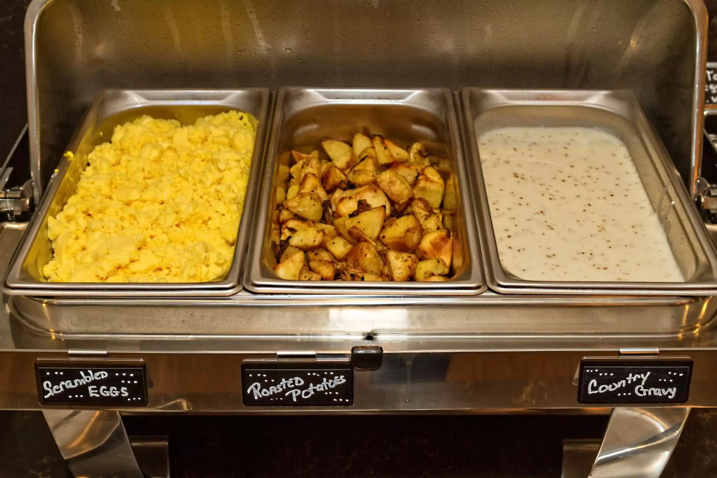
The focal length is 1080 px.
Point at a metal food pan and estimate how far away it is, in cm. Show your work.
Position in the image: (343, 123)
Edge pixels: (272, 130), (475, 226)
Span in pixels = sqrt((475 - 272)**2 + (226 - 130)**2) = 225 px
Real span ~ 19.7 cm
Depth = focal length * real span / span in pixels = 1080 * 19.7 / 225 = 94.6 cm
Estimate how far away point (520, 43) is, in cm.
93.2
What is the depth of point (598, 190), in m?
0.91
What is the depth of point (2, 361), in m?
0.74
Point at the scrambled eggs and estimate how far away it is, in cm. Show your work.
Position in the image: (156, 203)
Edge pixels: (47, 277), (255, 133)
Span in pixels = sqrt((255 - 47)**2 + (277 - 133)**2) = 253 px
Real span ~ 20.0 cm
Depth = focal length * real span / span in pixels = 1080 * 20.0 / 253 = 85.4 cm
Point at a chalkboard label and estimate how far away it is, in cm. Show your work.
Position in the image: (634, 381)
Edge pixels: (578, 382), (690, 380)
Span in pixels = sqrt((690 - 578)**2 + (382 - 380)**2) = 112 px
Real span ~ 7.8 cm
Depth = focal length * real span / span in pixels = 1080 * 7.8 / 112 = 75.2 cm
